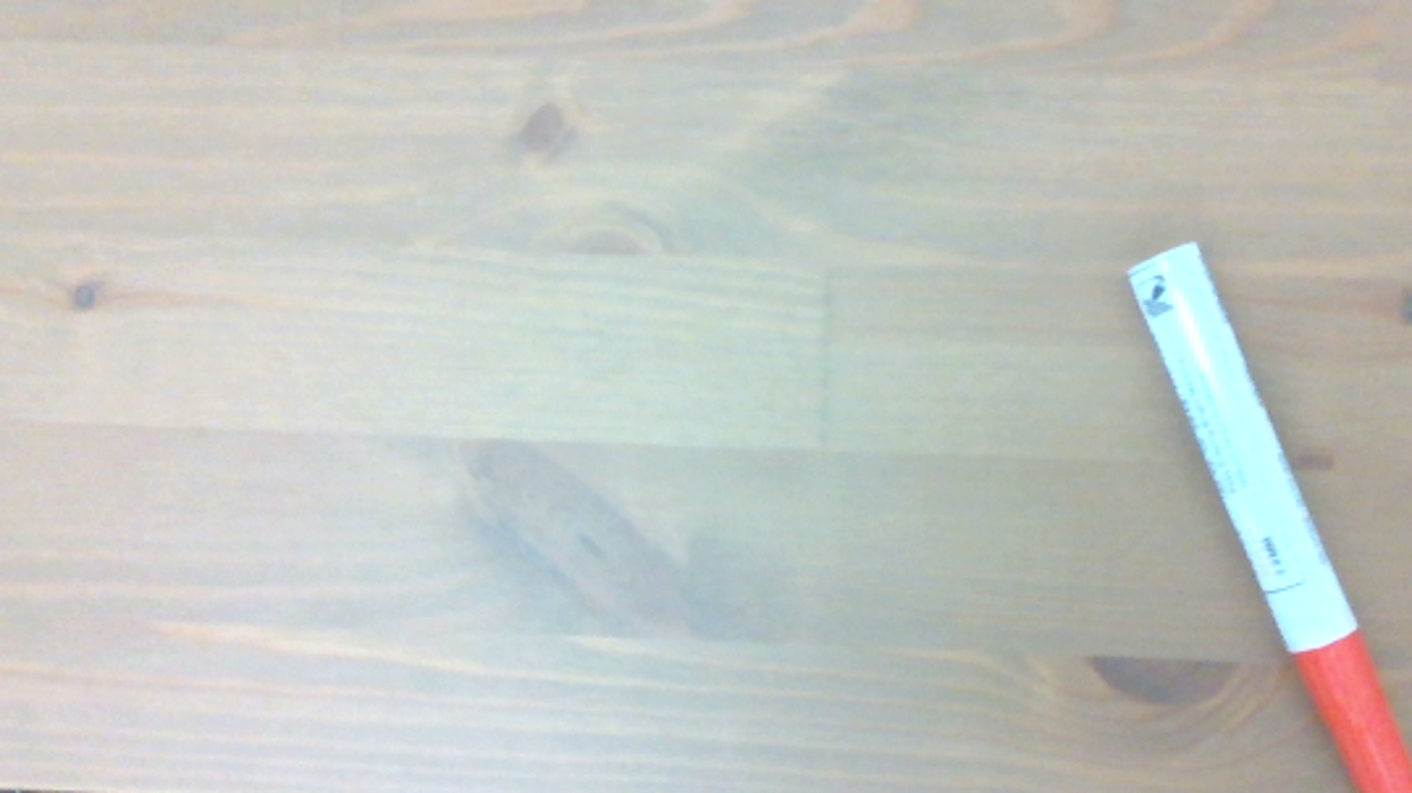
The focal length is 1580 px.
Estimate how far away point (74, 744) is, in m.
0.368
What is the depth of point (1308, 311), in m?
0.366
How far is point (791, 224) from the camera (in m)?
0.370
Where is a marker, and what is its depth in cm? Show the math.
Pixel: (1274, 518)
Edge pixels: (1241, 548), (1311, 518)
Size in the image = √((1311 − 1241)² + (548 − 518)²) = 76 px
True size ≈ 1.6 cm
Distance from the camera = focal length × true size / size in the image = 1580 × 1.6 / 76 = 33.3 cm
